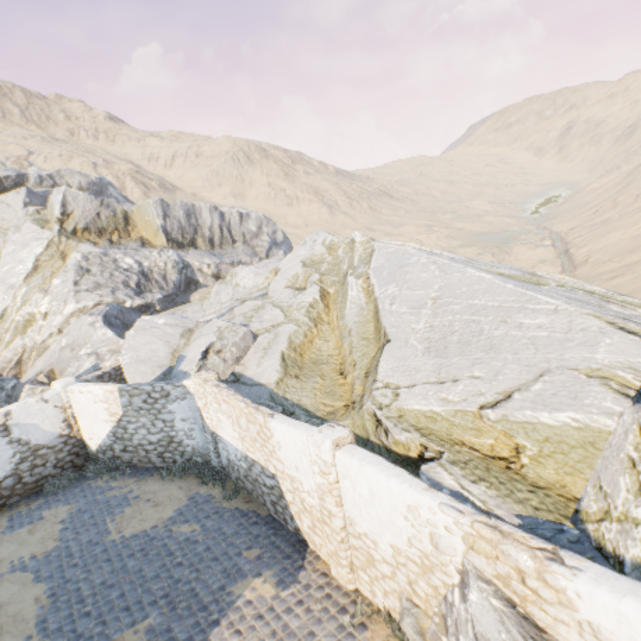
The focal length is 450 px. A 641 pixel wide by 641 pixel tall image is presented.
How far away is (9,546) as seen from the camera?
11551 millimetres

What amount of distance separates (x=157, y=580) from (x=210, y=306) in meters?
16.3

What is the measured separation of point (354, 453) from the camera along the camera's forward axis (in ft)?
24.9

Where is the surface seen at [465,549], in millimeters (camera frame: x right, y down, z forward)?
(1911, 3029, 5653)

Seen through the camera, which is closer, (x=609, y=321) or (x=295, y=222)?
(x=609, y=321)

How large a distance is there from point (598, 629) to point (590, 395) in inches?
170

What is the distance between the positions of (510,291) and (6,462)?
52.4 feet

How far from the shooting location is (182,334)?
60.3 feet

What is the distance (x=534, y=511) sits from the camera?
22.4 ft

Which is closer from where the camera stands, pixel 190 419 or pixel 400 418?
pixel 400 418

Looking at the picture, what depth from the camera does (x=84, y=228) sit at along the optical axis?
33181mm

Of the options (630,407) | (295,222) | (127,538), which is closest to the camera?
(630,407)

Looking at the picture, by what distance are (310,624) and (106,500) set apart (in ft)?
27.5

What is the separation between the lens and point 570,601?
4.53 m

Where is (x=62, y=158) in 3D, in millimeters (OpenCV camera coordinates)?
(-41031, -25315, 73070)

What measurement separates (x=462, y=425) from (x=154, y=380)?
11192 millimetres

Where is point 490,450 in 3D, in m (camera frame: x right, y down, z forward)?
(3.28, 2.53, 8.44)

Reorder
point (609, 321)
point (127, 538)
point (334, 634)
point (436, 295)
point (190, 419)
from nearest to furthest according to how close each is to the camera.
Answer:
point (334, 634)
point (609, 321)
point (127, 538)
point (436, 295)
point (190, 419)

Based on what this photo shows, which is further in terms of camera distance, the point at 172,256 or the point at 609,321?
the point at 172,256

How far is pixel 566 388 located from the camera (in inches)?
322

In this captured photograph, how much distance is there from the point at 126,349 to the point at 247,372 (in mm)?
6007

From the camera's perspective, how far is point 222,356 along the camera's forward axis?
15.5 m

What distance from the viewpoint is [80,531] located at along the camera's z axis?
1175 centimetres
